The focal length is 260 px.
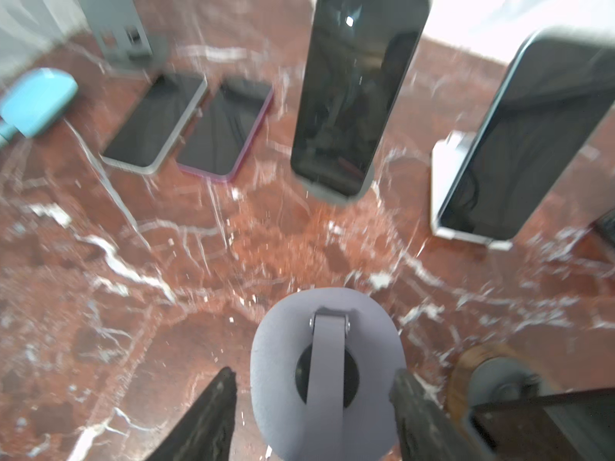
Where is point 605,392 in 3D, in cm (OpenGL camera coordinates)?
(13.0, -6.6, -11.1)

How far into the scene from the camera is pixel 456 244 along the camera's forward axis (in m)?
0.263

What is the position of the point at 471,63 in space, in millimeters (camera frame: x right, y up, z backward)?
(237, 226, -373)

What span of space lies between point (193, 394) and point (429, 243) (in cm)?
25.0

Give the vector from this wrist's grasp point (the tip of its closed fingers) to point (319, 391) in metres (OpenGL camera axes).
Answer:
(0.005, -0.012, -0.015)

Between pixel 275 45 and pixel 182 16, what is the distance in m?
0.161

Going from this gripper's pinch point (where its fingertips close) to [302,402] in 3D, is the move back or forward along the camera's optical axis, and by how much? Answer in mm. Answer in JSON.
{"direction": "forward", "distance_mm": 35}

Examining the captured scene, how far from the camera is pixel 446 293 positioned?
24.4 centimetres

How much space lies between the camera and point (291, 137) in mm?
318

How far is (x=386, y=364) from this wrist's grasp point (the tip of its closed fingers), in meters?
0.058

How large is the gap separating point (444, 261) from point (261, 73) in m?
0.326

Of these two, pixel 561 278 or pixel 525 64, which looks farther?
pixel 561 278

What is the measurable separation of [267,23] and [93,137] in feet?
0.959

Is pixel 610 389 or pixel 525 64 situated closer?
pixel 610 389

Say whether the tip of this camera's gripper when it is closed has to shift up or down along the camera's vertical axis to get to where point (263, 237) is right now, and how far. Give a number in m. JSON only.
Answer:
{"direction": "up", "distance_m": 0.044}

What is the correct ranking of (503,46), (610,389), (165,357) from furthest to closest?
(503,46)
(165,357)
(610,389)

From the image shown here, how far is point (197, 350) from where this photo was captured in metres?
0.224

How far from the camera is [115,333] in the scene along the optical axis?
23.0cm

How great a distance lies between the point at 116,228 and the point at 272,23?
36.0 cm

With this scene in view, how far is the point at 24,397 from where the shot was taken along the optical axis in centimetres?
21.1

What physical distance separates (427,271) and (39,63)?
0.564 metres

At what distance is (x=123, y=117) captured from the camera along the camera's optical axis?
32.9 centimetres

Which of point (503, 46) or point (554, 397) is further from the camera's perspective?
point (503, 46)

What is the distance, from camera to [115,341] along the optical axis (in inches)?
8.94

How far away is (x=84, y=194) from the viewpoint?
285 mm

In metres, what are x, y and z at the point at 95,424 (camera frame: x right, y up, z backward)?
(-0.165, -0.142, -0.203)

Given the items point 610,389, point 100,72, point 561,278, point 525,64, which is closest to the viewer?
point 610,389
